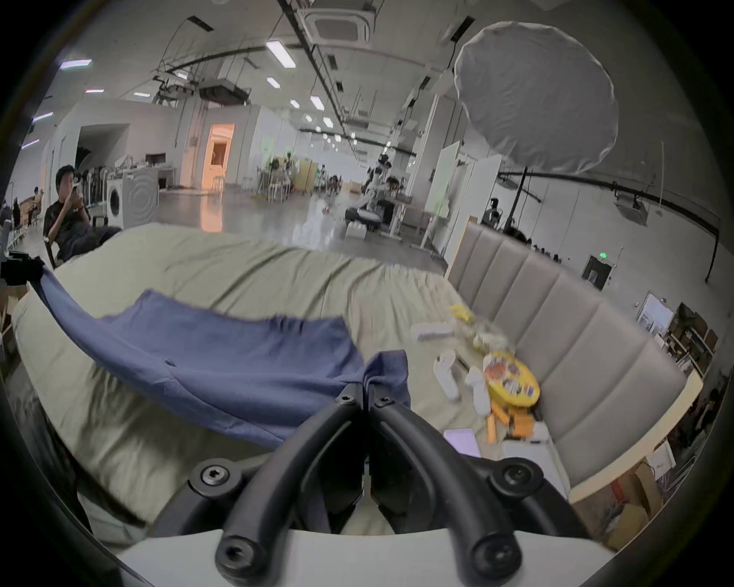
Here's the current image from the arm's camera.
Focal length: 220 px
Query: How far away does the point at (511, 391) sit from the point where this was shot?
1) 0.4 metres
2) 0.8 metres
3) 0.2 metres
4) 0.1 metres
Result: 1) 0.4 metres
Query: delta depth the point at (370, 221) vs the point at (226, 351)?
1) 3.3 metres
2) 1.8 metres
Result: 1) 3.3 metres
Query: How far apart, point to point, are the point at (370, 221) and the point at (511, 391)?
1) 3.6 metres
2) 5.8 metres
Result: 1) 3.6 metres
